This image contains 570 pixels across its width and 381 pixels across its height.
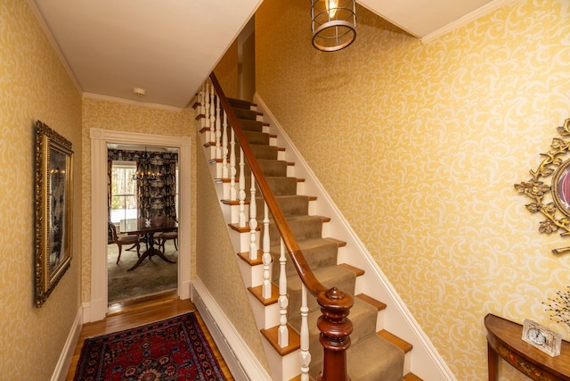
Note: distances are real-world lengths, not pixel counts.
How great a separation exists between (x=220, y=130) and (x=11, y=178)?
1.71 metres

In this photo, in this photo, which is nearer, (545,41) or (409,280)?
(545,41)

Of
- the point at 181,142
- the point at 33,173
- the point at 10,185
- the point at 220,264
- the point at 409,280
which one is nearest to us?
the point at 10,185

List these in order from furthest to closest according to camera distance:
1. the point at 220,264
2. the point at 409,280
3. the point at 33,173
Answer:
1. the point at 220,264
2. the point at 409,280
3. the point at 33,173

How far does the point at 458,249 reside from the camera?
151cm

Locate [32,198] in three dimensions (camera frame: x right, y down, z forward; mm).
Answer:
(-1409, 45, 1400)

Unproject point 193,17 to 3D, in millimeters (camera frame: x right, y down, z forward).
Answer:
(-528, -1000, 1452)

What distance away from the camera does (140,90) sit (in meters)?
2.53

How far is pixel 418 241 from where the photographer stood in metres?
1.72

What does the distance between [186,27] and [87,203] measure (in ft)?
7.31

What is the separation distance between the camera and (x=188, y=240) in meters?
3.26

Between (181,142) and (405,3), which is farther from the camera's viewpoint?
(181,142)

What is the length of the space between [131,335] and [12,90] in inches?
92.7

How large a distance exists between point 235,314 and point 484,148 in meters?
2.10

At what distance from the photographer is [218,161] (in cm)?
241

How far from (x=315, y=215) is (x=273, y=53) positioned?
232 cm

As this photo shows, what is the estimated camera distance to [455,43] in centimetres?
151

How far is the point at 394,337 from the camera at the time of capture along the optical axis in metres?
1.82

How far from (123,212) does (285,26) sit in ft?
22.4

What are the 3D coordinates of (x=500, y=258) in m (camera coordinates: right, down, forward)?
(1.16, 0.36, 1.34)

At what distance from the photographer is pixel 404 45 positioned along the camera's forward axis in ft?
5.85

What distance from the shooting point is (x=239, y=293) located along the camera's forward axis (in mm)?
2004
